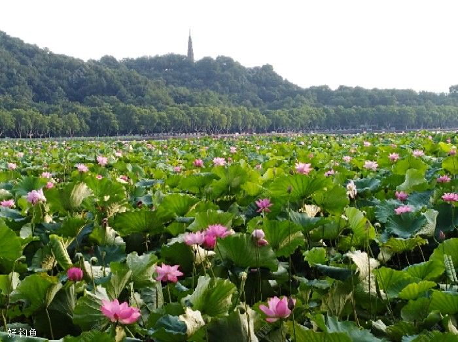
physical length of the pink lotus flower at column 120, row 312 (meters) = 0.22
camera-to-pink lotus flower at column 120, row 312 distance (meters) = 4.46
width of the green foliage at column 212, row 296 in scene (meters) = 0.33
